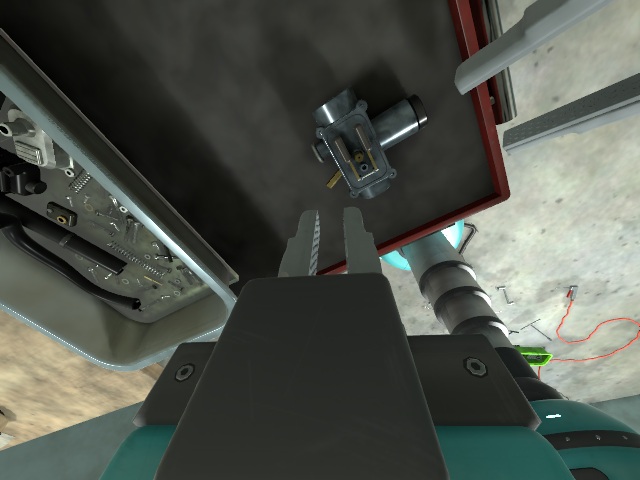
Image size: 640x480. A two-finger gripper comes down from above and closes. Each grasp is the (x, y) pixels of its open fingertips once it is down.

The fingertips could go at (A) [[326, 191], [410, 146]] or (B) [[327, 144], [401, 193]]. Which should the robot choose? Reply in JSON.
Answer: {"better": "A", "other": "finger_hits_object"}

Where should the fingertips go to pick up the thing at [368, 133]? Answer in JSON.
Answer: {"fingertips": [[326, 167], [387, 130]]}

